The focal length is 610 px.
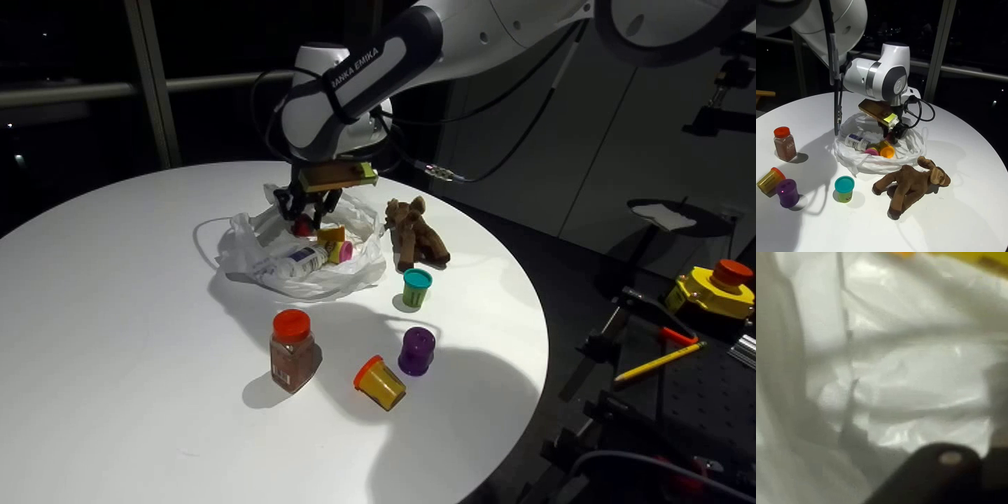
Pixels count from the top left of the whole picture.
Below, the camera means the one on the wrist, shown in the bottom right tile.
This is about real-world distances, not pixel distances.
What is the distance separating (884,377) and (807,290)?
33mm

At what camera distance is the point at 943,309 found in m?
0.17

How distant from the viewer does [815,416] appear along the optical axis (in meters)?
0.19

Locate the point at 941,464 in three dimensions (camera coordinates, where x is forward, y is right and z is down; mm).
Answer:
(117, 11, 16)

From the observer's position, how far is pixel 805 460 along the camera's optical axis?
18.8 cm

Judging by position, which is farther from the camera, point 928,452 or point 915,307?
point 915,307

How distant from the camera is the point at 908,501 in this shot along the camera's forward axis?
10.9 centimetres

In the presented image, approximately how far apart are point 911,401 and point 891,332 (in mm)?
23

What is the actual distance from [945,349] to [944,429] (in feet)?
0.09

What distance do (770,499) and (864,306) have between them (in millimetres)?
55

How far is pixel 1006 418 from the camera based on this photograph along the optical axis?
7.24 inches

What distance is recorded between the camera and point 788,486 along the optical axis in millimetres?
179

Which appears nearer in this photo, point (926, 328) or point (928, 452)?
point (928, 452)

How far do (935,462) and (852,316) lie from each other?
0.07 metres

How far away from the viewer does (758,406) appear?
0.577ft

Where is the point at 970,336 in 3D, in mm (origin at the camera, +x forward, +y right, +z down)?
(174, 25, -12)

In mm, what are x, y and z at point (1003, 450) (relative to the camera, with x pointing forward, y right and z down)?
(130, 26, 16)

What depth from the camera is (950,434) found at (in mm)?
191

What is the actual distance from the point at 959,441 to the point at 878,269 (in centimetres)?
5.9

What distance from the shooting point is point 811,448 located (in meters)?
0.19
